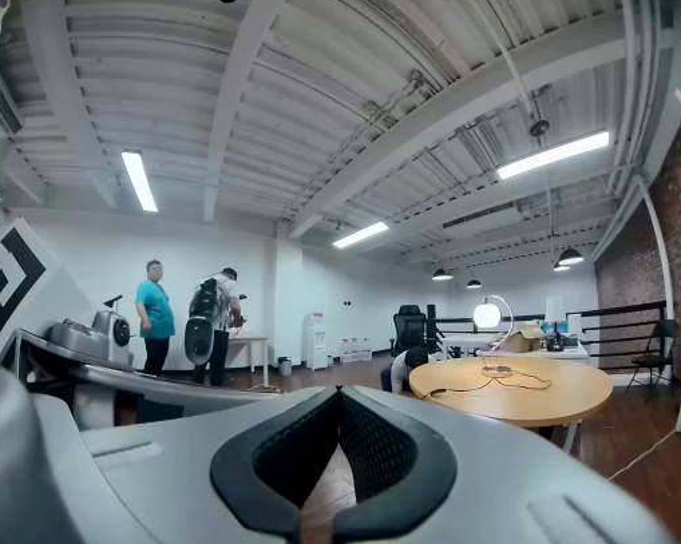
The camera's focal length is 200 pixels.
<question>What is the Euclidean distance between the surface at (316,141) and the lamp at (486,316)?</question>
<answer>2.38 metres</answer>
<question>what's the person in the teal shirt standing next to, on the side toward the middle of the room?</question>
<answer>They're standing next to another person who has a large dark pack on their back.</answer>
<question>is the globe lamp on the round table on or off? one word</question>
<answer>On</answer>
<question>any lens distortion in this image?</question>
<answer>Yes, strong wide-angle curving</answer>
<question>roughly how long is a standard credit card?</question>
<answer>About 8.6 cm</answer>
